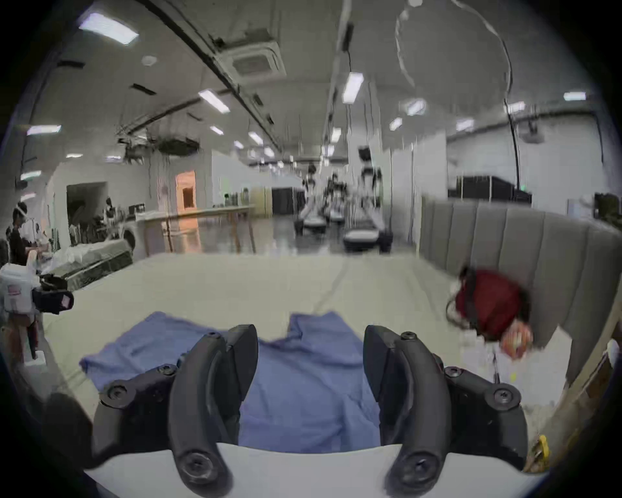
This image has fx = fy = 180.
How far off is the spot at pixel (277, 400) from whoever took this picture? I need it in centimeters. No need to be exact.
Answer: 25 centimeters
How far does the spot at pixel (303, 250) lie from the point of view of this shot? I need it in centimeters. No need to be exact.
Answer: 302 centimeters
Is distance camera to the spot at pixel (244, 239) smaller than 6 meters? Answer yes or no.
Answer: yes
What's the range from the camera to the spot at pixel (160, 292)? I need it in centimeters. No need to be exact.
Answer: 61 centimeters
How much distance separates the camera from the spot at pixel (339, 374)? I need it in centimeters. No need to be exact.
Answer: 31 centimeters
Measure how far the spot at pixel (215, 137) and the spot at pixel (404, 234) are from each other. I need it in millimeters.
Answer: 8659 millimeters
